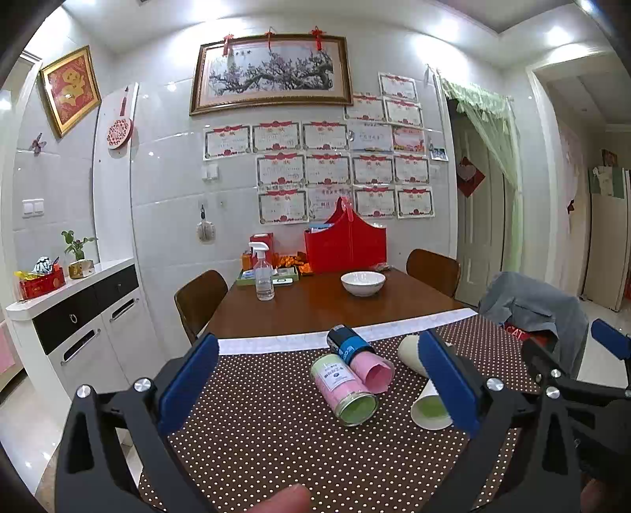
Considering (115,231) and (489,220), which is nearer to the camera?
(115,231)

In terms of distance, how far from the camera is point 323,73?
114.3 cm

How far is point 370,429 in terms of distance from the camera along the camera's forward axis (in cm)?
31.1

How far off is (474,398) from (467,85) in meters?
2.215

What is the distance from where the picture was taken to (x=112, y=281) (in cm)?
95.5

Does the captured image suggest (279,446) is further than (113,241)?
No

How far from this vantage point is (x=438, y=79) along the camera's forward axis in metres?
1.224

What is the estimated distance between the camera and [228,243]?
130.8cm

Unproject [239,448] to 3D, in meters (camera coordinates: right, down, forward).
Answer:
(-0.117, 0.276, 0.274)

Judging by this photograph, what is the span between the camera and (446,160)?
1388 mm

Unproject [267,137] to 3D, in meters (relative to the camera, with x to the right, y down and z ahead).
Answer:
(-0.277, -0.716, 1.211)

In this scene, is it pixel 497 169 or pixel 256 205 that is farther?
pixel 497 169

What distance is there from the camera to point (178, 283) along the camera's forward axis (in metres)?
1.310

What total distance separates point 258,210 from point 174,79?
109.9 cm

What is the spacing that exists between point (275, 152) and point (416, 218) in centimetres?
94.7

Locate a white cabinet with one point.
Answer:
(75, 315)

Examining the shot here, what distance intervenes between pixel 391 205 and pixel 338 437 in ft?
4.358

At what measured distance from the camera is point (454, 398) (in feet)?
0.245

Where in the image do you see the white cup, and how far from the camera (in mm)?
[428,407], 309 mm
